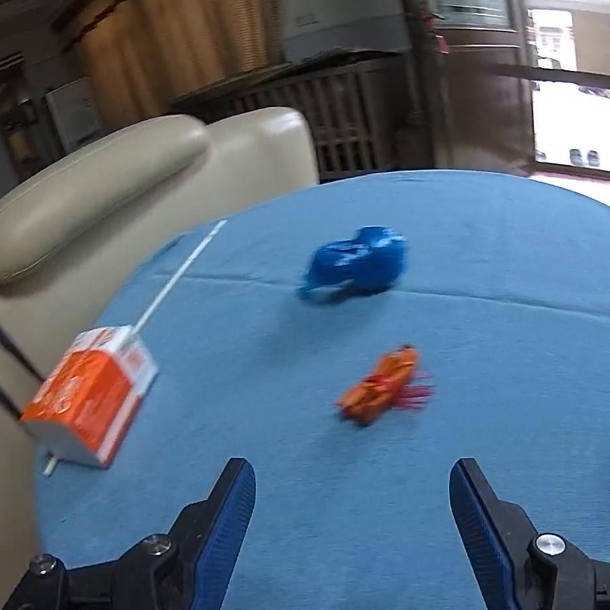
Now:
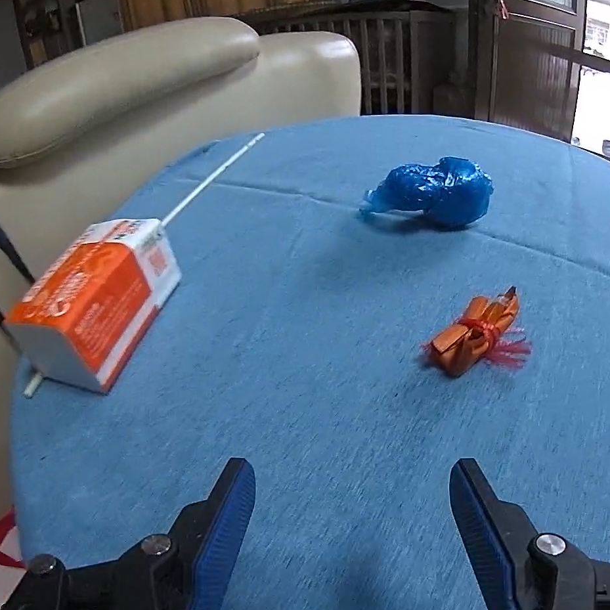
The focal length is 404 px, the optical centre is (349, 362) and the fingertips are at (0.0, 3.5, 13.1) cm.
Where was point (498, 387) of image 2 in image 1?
[403, 428]
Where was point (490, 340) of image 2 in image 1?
[391, 390]
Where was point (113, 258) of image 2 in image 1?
[98, 363]
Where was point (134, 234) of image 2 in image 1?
[113, 340]
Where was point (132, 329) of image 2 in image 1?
[121, 416]
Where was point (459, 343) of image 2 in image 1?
[368, 397]
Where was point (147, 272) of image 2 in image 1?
[127, 370]
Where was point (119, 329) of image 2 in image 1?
[111, 417]
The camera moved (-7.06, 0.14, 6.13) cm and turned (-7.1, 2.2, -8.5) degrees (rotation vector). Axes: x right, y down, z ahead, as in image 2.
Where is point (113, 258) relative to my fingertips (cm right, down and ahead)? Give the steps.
In image 1: (98, 363)
Lens distortion: too large to triangulate
Estimated depth: about 24.9 cm
Right of the camera: about -17.1 cm
Down from the camera: about -7.6 cm
Offset = (right, down, depth) - fingertips = (-17.1, -7.6, 24.9) - (0.0, 3.5, 13.1) = (-17.1, -11.1, 11.8) cm
Would closing now pinch that exact spot? no
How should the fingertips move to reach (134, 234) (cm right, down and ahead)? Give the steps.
In image 1: (113, 340)
Lens distortion: too large to triangulate
Estimated depth: about 26.8 cm
Right of the camera: about -16.5 cm
Down from the camera: about -9.9 cm
Offset = (right, down, depth) - fingertips = (-16.5, -9.9, 26.8) - (0.0, 3.5, 13.1) = (-16.5, -13.4, 13.7) cm
Would closing now pinch that exact spot? no
